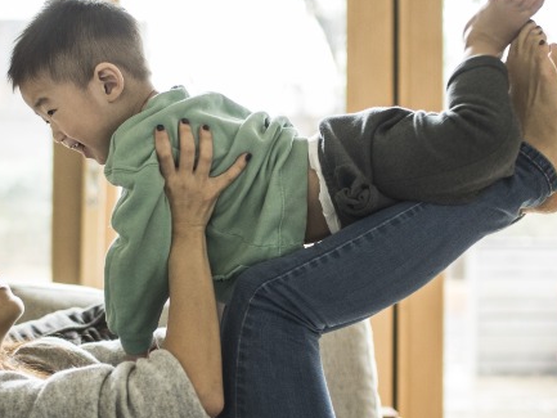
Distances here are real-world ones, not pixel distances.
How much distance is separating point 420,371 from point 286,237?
159cm

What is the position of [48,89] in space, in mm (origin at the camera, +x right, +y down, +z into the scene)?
(-369, -191, 1429)

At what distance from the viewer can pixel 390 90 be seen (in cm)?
280

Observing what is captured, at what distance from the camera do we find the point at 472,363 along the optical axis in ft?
9.76

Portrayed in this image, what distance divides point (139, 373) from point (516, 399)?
2211mm

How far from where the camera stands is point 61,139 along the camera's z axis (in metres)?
1.51

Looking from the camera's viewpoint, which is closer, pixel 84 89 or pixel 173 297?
pixel 173 297

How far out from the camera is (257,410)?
1.12 metres

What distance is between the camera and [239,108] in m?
1.43

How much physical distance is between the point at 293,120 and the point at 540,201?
5.25 feet

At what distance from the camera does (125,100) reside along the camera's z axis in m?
1.44

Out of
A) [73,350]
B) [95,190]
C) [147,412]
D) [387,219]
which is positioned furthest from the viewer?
[95,190]

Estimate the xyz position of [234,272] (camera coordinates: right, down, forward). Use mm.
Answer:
(-65, 95, 1322)

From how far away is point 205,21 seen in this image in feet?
9.40

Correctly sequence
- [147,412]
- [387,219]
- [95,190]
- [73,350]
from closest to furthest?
[147,412] < [387,219] < [73,350] < [95,190]

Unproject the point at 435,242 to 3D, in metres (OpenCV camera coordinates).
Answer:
(0.22, 0.05, 1.26)

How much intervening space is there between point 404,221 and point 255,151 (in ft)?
0.83

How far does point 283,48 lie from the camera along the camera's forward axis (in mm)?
2891

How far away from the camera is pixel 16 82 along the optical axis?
1.47 metres

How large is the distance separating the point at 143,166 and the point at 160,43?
5.32 ft

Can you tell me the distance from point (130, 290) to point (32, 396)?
238 mm

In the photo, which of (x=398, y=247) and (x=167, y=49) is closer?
(x=398, y=247)
